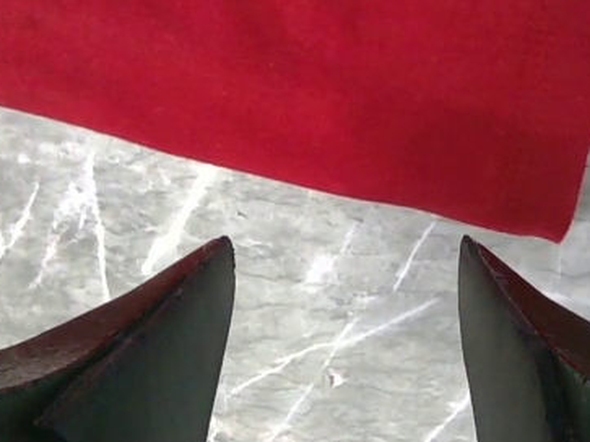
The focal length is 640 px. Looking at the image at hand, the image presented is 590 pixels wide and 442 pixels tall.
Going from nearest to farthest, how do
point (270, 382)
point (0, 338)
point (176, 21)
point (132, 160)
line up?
point (176, 21), point (132, 160), point (270, 382), point (0, 338)

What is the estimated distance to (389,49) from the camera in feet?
0.601

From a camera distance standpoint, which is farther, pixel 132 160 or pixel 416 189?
pixel 132 160

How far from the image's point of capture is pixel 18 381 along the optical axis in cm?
7.3

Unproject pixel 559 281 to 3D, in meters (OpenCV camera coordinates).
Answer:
(0.090, 0.021, 0.210)

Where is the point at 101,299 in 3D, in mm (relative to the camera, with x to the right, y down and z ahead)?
(-74, 30, 260)

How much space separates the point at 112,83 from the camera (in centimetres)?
20.7

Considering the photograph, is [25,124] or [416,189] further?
[25,124]

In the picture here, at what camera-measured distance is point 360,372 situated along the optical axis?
9.73 inches

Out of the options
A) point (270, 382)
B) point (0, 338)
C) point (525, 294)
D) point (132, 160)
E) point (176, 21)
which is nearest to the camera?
point (525, 294)

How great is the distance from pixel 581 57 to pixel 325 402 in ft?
0.530

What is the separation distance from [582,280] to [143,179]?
0.155 m

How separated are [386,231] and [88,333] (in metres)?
0.137

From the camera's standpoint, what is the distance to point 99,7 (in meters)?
0.196

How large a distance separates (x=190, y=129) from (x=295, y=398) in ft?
0.387

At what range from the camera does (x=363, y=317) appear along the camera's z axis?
23.6 cm

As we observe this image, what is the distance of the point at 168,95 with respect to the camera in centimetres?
20.4

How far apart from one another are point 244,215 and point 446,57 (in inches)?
3.52

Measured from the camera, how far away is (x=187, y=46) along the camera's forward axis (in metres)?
0.195

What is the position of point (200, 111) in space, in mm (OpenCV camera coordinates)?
(-29, -35, 204)

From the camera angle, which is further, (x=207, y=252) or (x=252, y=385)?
(x=252, y=385)

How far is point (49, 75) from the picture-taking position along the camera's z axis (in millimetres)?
211

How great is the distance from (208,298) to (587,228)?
13.2 centimetres
